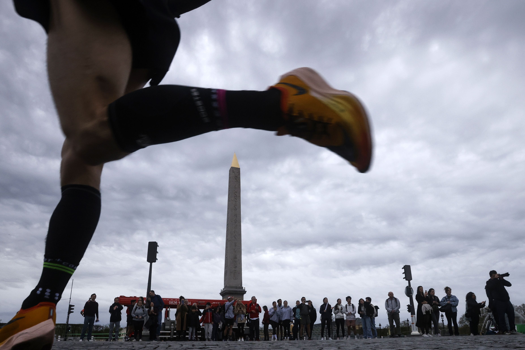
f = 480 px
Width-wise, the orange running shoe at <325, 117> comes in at 11.6 cm.
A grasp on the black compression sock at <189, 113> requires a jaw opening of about 9.2 cm.
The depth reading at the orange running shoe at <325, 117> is 87.9 cm.
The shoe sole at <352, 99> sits 91.3 cm from the camera.
